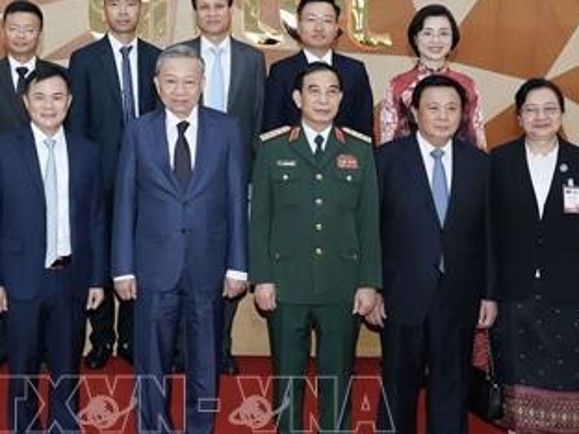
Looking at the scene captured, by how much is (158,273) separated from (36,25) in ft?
4.41

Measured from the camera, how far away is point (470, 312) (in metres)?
3.67

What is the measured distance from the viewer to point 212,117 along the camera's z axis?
11.6 ft

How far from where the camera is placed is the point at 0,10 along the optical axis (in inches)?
229

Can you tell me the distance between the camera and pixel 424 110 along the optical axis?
11.7 feet

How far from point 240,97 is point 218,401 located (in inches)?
52.7

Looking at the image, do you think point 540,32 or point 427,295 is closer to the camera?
point 427,295

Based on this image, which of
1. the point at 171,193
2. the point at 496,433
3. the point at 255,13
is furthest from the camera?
the point at 255,13

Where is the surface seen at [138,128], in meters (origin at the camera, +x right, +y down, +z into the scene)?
(-0.56, -0.33, 3.47)

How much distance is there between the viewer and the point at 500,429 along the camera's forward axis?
4.25 meters

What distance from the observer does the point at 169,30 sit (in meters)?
5.99

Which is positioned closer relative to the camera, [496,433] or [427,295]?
[427,295]

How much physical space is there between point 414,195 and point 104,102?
4.75ft

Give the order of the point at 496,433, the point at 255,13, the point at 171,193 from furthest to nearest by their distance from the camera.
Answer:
the point at 255,13 → the point at 496,433 → the point at 171,193

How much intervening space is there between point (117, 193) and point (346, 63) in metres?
1.31

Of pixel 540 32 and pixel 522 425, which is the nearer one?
pixel 522 425

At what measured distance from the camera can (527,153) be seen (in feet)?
12.3

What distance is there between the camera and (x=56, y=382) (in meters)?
3.49

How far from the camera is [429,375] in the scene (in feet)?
12.1

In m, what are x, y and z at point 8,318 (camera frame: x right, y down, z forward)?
(-1.04, 0.38, 3.43)

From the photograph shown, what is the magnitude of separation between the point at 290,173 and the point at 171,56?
0.62 meters

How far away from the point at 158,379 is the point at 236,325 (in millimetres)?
1133

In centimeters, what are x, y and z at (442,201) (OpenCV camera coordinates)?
(56, -6, 361)
